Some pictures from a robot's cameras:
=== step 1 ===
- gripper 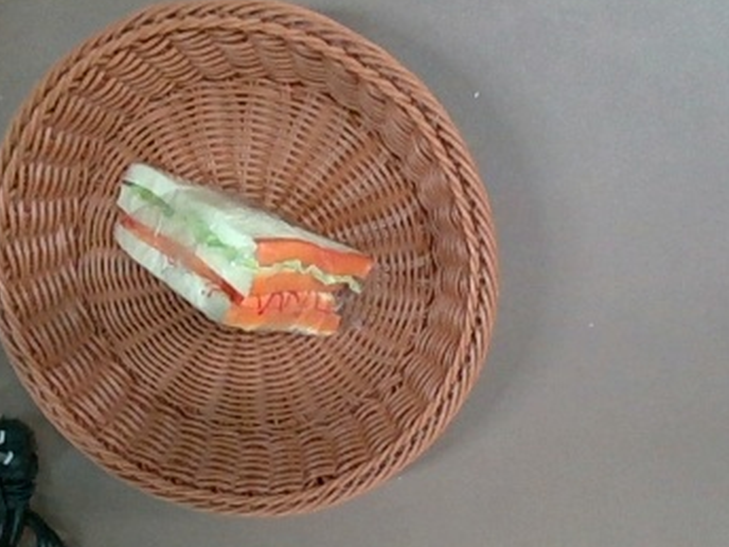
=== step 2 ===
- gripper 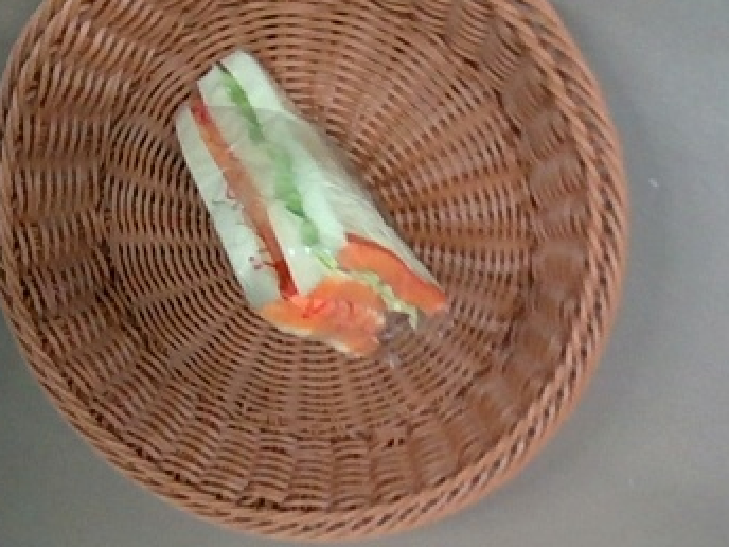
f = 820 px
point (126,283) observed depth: 43.4 centimeters
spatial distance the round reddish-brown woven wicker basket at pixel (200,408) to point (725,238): 28.0 centimeters
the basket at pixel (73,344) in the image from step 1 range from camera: 51.4 centimeters
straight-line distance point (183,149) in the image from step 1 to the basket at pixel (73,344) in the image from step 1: 13.8 centimeters
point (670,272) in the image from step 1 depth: 49.5 centimeters
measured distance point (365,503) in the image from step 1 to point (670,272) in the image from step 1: 24.8 centimeters
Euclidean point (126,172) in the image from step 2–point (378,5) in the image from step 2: 14.8 centimeters
